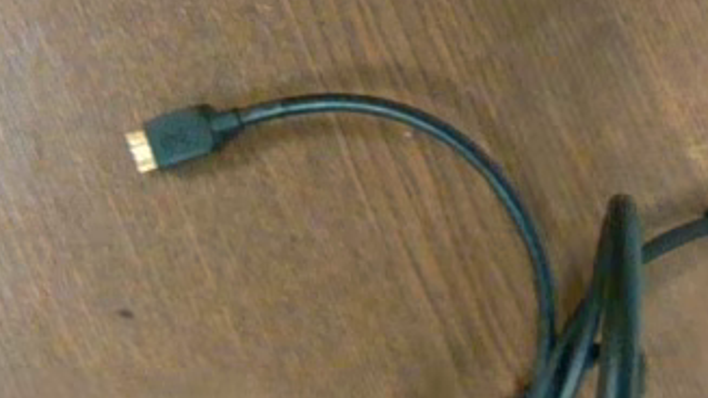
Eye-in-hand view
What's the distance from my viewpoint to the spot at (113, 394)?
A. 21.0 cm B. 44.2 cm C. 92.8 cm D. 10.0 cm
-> A.
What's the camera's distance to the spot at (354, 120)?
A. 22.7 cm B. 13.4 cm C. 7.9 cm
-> A.
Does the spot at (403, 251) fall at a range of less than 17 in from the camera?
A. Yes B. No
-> A.
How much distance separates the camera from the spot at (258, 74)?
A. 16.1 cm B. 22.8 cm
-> B.
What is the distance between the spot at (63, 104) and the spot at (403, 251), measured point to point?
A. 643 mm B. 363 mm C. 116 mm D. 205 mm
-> C.
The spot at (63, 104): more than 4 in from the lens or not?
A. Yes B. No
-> A.
